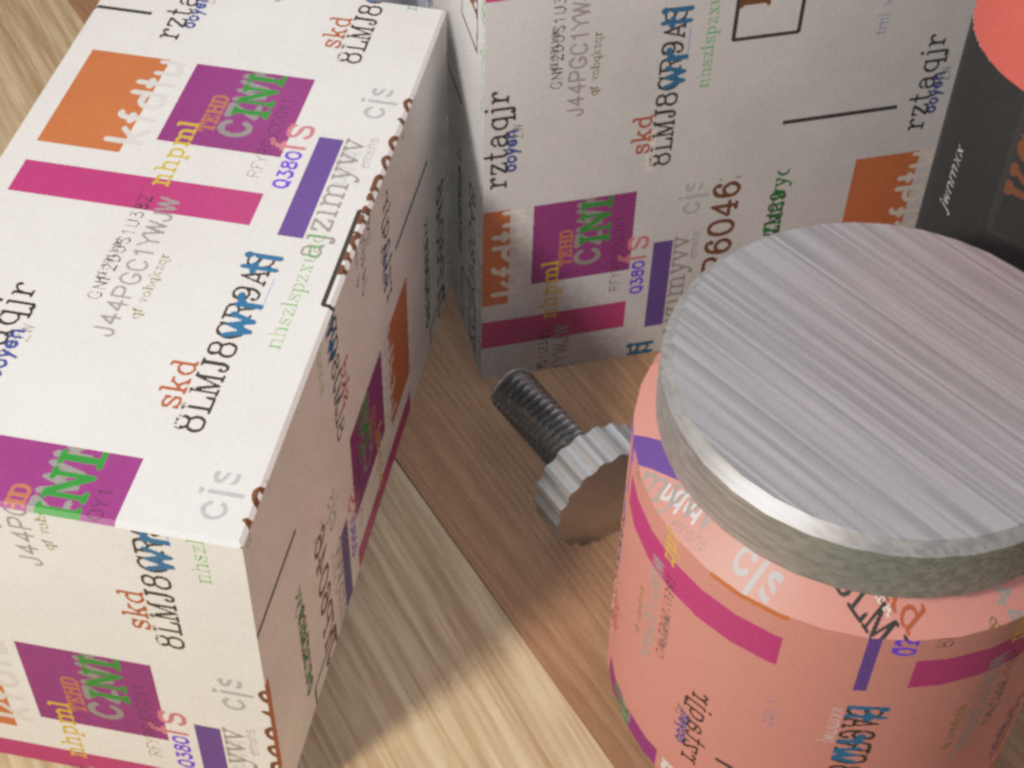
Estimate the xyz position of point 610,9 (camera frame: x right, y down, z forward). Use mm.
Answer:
(20, -77, 338)

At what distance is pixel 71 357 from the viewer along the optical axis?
0.966 feet

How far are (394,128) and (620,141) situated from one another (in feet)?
0.178

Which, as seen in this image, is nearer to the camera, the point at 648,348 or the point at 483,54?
the point at 483,54

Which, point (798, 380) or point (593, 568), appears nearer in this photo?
point (798, 380)

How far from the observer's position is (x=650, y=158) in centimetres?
37.0

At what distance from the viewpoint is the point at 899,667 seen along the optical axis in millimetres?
275

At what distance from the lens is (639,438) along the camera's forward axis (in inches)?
11.66

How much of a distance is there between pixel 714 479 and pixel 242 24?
164mm

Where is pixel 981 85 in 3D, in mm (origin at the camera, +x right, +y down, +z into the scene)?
(92, -58, 320)

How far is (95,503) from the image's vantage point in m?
0.272

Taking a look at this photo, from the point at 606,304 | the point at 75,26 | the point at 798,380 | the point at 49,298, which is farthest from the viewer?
the point at 75,26

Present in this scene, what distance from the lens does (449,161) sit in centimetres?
40.5

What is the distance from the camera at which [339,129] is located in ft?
1.115

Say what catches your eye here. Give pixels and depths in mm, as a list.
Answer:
- jar (828, 510): 262 mm

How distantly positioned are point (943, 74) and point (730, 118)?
0.167ft

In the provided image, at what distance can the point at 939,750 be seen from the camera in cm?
30.0

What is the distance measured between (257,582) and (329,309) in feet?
0.178
